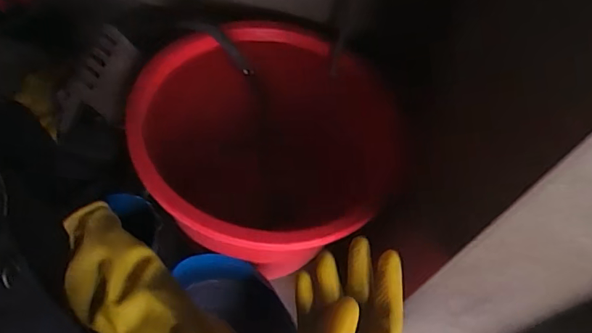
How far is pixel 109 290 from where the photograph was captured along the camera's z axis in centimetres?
36.8

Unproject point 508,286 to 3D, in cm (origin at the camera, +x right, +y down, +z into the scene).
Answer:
(29.6, 16.8, 66.8)

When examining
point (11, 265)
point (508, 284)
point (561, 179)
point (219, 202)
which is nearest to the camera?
point (11, 265)

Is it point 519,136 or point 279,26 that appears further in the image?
point 279,26

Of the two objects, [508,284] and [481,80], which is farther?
[481,80]

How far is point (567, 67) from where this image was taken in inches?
41.70

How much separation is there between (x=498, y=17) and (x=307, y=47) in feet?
1.623

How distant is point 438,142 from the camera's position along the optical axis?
130.6cm

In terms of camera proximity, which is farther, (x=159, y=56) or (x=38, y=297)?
(x=159, y=56)

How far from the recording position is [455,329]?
82.5cm

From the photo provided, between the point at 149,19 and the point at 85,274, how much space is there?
1.236 metres

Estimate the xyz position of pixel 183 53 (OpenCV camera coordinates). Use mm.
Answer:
(-281, -283, 1195)

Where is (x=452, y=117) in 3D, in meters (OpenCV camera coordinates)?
(0.416, -0.129, 1.275)

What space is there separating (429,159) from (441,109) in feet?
0.474

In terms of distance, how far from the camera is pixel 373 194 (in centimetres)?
138.4

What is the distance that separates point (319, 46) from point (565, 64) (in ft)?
2.007

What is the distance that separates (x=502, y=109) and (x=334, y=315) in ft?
3.486

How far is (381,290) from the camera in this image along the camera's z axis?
32.3cm

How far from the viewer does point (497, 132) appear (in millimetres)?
1229

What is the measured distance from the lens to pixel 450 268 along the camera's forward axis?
681 mm

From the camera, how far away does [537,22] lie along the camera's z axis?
108.4cm

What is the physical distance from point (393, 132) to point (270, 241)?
598mm

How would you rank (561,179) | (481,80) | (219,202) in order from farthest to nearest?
1. (219,202)
2. (481,80)
3. (561,179)
